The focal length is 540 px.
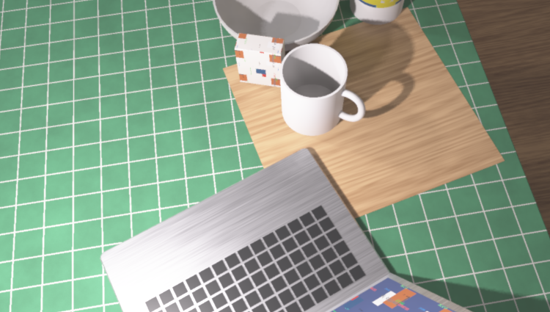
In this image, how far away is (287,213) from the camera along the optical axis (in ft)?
2.400

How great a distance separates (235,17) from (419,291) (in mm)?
522

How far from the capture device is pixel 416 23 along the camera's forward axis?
34.66 inches

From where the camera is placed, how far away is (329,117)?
0.761 meters

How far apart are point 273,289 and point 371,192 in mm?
193

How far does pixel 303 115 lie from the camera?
74.8 cm

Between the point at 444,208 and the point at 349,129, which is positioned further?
the point at 349,129

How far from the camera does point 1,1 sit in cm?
93.4

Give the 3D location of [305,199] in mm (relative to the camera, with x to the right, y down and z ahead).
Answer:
(42, 60, 740)

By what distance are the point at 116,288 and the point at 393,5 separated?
586 millimetres

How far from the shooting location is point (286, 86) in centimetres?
71.6

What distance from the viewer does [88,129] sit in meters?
0.816

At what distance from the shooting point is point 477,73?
834 mm

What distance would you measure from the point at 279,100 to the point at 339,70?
11.4cm

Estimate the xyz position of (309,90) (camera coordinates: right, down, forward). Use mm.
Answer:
(52, -100, 826)

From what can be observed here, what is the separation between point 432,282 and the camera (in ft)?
2.283

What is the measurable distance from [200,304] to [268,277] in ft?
0.304

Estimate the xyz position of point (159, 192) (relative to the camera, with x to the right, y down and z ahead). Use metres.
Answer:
(-0.164, 0.052, 0.766)

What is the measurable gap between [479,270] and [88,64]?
0.664 meters
